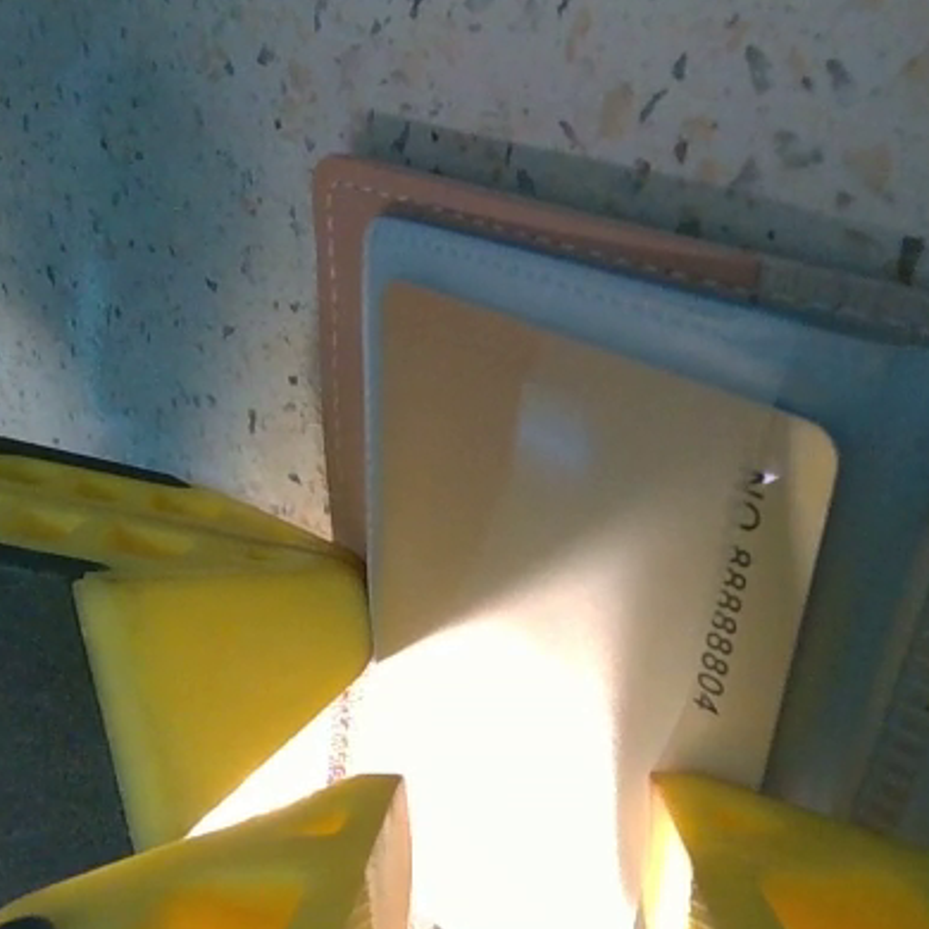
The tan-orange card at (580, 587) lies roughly 0.9 in from the fingertips.
